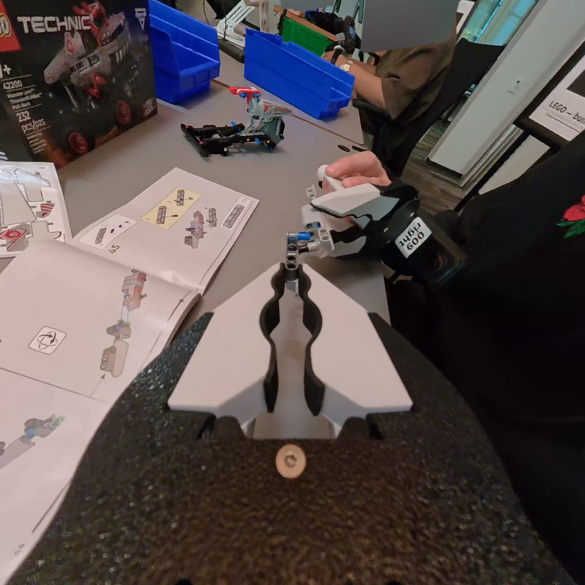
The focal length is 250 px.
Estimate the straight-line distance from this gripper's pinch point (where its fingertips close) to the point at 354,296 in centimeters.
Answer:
17.9

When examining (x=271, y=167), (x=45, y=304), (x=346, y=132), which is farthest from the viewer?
(x=346, y=132)

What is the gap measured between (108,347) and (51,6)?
0.316 metres

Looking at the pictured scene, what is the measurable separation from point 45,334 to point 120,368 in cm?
5.7

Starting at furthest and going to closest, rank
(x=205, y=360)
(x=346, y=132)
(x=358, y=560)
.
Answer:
(x=346, y=132)
(x=205, y=360)
(x=358, y=560)

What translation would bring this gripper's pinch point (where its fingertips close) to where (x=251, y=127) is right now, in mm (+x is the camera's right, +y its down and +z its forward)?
(-74, -283, 291)

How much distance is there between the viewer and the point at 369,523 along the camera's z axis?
42 millimetres

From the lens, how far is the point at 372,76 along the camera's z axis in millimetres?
964

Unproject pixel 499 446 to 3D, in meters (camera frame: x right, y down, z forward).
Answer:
(0.163, 0.121, 0.193)

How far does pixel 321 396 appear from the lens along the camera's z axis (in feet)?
0.232

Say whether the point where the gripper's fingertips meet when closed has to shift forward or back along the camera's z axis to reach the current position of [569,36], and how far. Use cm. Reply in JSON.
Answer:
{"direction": "forward", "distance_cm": 241.6}

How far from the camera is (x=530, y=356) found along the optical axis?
0.672 feet

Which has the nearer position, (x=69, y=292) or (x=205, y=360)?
(x=205, y=360)

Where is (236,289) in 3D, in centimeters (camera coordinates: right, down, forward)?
(-5.9, -0.3, 25.7)

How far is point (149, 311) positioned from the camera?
191 mm

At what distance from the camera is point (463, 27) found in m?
1.297

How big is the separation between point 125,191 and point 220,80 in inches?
22.67

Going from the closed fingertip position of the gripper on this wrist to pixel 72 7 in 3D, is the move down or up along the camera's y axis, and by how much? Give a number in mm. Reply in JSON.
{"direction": "up", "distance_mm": 265}

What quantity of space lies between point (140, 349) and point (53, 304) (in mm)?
70

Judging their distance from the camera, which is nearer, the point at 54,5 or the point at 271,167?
the point at 54,5

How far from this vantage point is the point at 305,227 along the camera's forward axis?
18.7cm

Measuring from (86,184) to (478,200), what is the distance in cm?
51.2

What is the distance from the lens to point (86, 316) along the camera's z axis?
18.0 cm

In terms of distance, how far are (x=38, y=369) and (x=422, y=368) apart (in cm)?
22.7

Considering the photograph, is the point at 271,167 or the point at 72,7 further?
the point at 271,167

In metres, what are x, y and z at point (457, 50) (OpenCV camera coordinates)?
(0.733, -1.075, 1.088)

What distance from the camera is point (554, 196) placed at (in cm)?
22.3
